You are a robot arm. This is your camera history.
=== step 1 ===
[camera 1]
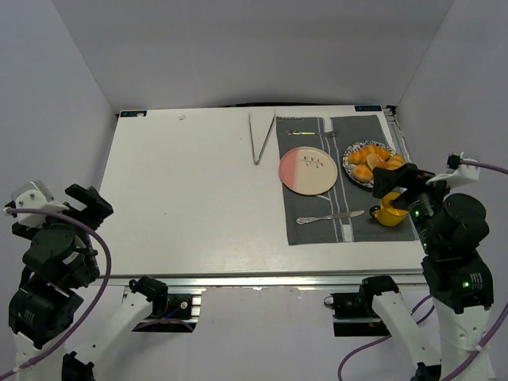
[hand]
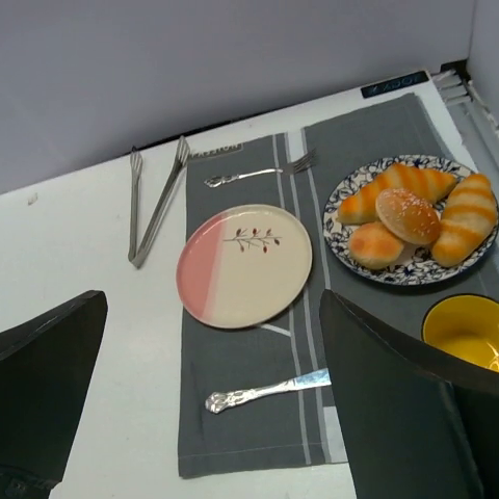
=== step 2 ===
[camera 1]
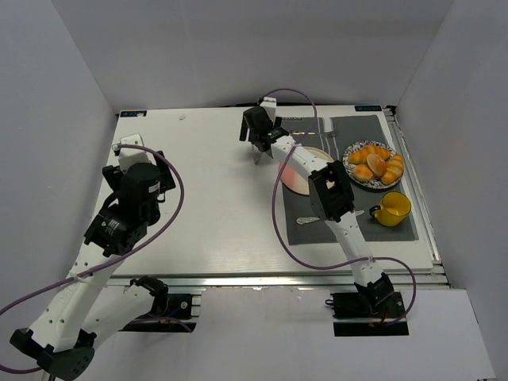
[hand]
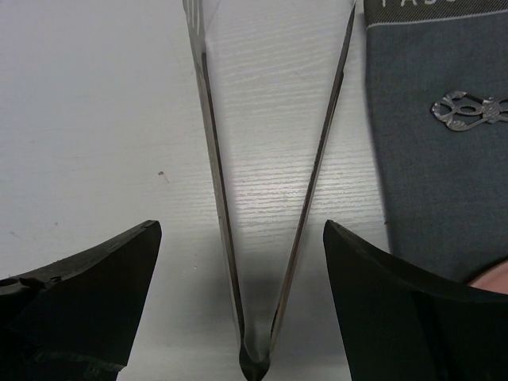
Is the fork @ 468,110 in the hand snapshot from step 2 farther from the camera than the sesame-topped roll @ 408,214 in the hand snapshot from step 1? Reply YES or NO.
NO
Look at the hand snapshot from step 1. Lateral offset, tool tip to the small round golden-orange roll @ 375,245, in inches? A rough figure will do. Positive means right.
7
